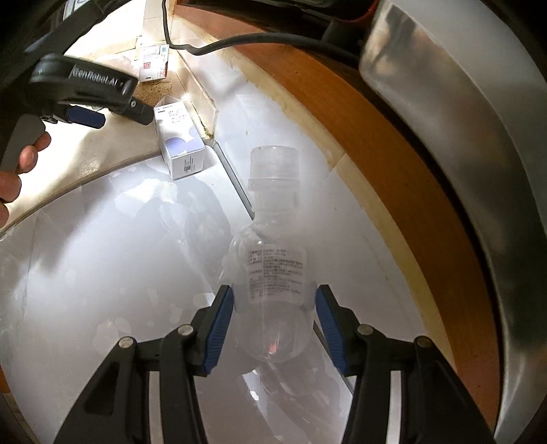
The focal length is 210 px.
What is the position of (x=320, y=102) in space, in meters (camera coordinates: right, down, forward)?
(0.024, -0.067, 0.089)

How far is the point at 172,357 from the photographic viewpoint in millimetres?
60

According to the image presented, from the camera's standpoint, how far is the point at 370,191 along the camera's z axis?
0.293 feet

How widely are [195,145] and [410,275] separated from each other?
20.4 centimetres

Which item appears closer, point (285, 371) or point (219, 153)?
point (285, 371)

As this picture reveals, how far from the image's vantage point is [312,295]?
0.118 metres

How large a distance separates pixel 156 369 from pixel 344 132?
133 millimetres

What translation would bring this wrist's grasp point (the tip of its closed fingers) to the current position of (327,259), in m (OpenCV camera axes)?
(0.035, -0.020, 0.007)

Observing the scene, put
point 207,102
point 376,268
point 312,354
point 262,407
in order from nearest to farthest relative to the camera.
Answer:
point 376,268, point 262,407, point 312,354, point 207,102

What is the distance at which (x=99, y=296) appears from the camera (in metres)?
0.131

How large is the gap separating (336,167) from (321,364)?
0.168 meters

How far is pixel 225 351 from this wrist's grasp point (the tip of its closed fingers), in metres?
0.074

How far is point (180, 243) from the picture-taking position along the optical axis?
175mm

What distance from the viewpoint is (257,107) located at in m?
0.142

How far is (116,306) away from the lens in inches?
5.26

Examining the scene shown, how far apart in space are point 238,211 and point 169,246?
2.94 inches

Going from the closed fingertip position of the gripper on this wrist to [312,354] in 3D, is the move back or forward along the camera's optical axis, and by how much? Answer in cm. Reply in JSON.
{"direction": "forward", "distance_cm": 3.8}

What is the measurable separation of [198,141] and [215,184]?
5.0cm

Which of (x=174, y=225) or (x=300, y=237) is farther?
(x=174, y=225)

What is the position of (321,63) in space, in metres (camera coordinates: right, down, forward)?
(0.024, -0.087, 0.077)

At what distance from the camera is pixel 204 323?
85 mm

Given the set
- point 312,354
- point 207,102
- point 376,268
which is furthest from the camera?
point 207,102

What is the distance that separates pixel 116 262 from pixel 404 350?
0.705 ft

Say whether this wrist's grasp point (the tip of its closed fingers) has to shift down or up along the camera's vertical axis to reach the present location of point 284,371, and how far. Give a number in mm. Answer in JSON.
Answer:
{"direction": "down", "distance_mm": 81}

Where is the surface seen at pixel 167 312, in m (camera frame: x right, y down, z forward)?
(-0.087, 0.063, 0.148)

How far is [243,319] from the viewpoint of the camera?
11.7 cm

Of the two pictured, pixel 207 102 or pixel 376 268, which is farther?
pixel 207 102
